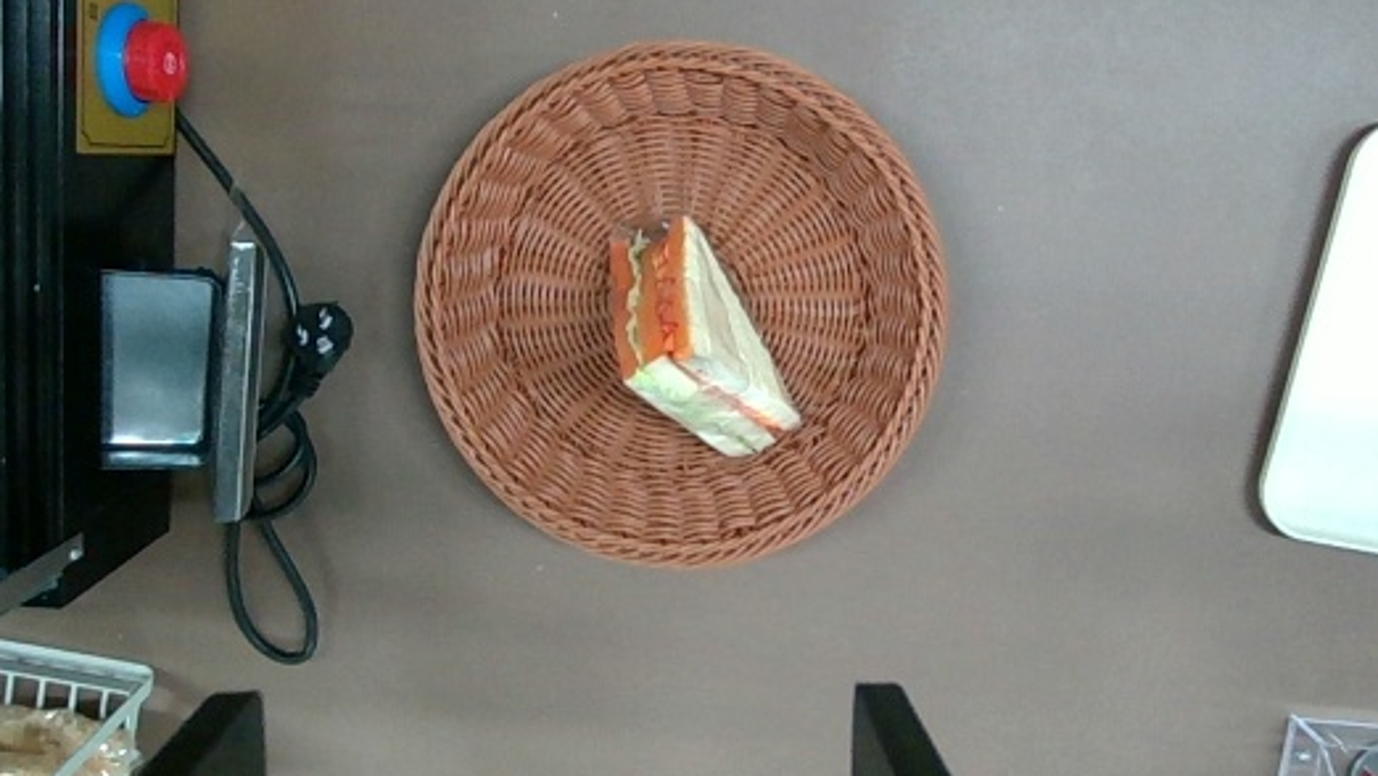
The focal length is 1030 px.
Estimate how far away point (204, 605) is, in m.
0.636
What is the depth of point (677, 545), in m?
0.584
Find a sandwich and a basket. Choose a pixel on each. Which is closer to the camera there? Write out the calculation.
Sandwich: pixel (690, 339), depth ≈ 48.8 cm
Basket: pixel (510, 204), depth ≈ 58.5 cm
Depths: 48.8 < 58.5
Closer to the camera: sandwich
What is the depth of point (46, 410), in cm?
49.5
